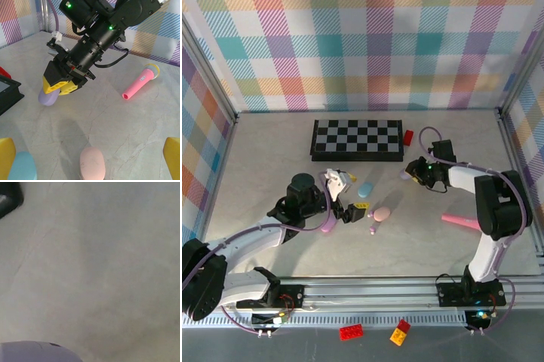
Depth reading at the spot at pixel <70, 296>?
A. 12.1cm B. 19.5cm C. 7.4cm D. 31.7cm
A. 12.1cm
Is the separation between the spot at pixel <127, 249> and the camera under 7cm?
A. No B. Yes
A. No
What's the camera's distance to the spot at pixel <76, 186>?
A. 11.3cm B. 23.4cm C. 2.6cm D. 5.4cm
A. 11.3cm
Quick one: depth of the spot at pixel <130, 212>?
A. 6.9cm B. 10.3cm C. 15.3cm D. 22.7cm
B. 10.3cm
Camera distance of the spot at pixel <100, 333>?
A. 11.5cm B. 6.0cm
A. 11.5cm
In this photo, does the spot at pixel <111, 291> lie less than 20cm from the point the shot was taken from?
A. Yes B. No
A. Yes
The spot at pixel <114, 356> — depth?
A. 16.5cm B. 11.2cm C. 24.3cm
B. 11.2cm
